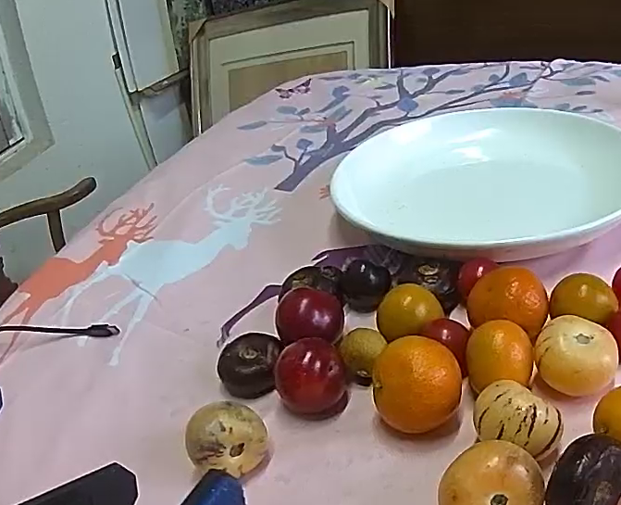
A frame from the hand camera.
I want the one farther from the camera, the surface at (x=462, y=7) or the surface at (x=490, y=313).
surface at (x=462, y=7)

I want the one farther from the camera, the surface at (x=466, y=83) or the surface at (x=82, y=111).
surface at (x=82, y=111)

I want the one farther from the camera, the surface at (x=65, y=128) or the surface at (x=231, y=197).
surface at (x=65, y=128)

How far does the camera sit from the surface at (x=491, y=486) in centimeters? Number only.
19.9

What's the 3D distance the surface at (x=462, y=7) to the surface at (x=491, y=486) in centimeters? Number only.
131.9

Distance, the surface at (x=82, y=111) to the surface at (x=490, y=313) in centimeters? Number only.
145.4

